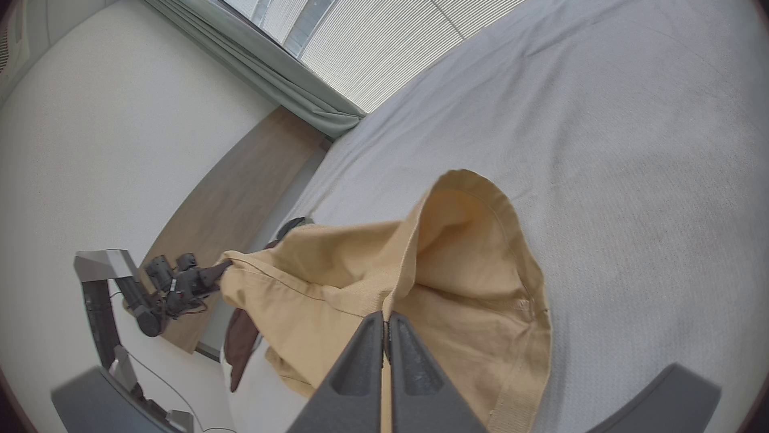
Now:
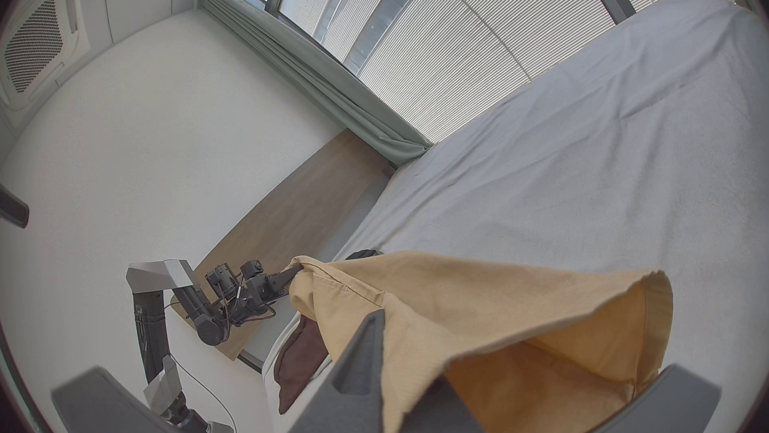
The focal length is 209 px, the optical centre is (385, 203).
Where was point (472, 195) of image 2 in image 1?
[387, 149]
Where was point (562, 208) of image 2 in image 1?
[457, 140]
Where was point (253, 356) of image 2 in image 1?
[209, 347]
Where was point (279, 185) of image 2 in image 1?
[213, 168]
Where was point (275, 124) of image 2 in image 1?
[207, 106]
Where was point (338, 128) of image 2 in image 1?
[271, 105]
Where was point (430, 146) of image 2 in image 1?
[364, 116]
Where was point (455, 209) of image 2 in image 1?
[372, 164]
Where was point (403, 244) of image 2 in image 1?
[328, 206]
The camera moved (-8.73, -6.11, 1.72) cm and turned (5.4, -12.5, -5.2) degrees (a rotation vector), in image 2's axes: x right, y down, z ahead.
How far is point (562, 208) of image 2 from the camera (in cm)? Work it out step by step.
Match in image 1: (457, 140)
Lens distortion: too large to triangulate
Depth ≈ 25.2 cm
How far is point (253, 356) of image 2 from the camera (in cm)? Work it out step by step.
Match in image 1: (209, 347)
Lens distortion: too large to triangulate
Depth ≈ 72.7 cm
